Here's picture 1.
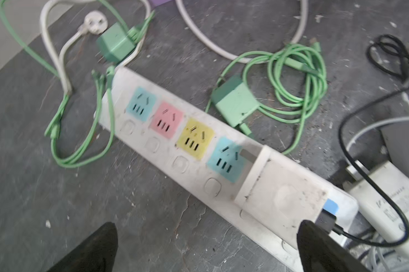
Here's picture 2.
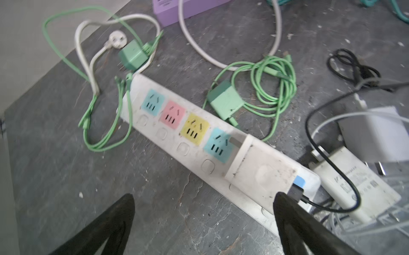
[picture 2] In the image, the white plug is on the left.
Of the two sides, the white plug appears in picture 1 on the left.
